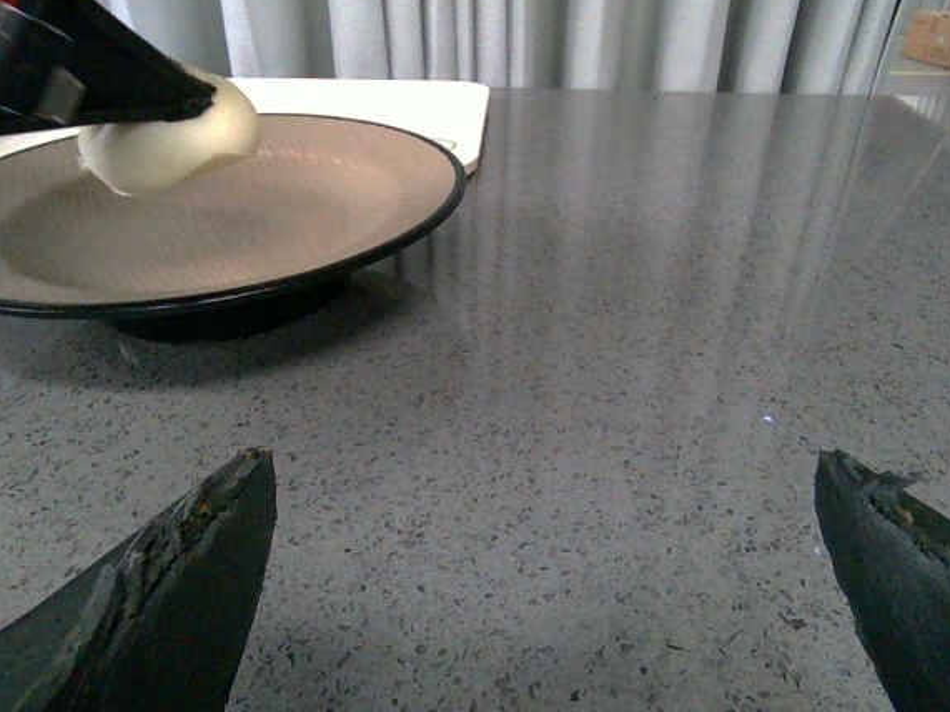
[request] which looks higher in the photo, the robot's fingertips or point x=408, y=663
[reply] the robot's fingertips
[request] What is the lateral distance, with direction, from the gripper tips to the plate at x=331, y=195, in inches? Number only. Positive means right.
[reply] -3
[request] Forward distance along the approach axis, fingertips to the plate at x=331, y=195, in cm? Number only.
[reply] 25
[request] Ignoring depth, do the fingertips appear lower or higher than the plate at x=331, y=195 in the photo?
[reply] lower
